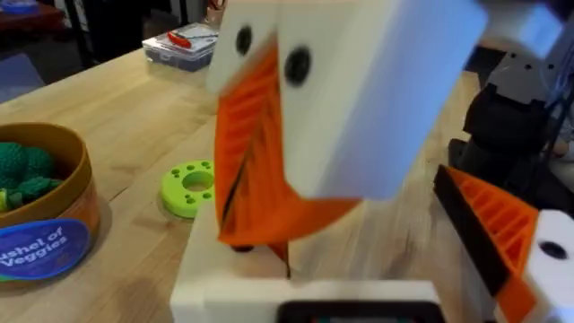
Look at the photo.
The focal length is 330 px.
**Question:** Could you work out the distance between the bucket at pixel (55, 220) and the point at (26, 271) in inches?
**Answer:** 2.0

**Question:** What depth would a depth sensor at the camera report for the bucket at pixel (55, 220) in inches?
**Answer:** 10.2

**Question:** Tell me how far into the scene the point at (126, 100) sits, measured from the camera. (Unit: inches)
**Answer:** 22.7

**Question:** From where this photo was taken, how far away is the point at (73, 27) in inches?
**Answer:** 96.4

